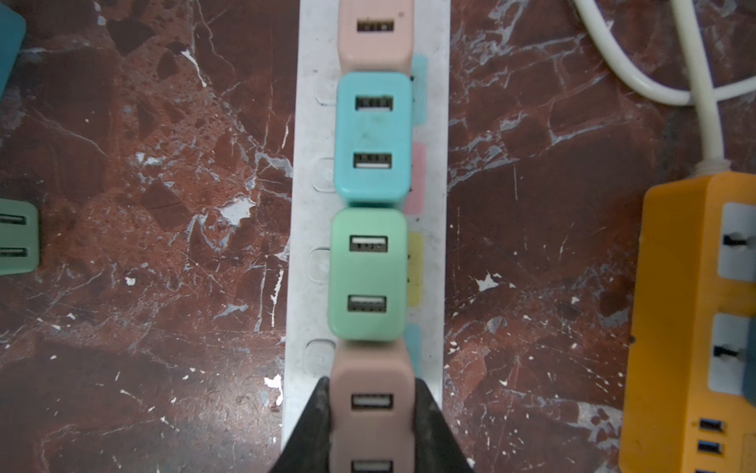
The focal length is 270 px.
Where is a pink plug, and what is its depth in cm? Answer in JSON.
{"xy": [372, 409], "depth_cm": 8.0}
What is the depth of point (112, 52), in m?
0.17
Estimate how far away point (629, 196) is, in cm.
15.9
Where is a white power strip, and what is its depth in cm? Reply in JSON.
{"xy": [311, 122], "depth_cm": 13.1}
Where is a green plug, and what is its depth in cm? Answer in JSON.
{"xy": [368, 274], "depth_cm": 8.5}
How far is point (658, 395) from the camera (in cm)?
13.7
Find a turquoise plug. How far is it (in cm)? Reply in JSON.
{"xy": [372, 135], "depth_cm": 8.6}
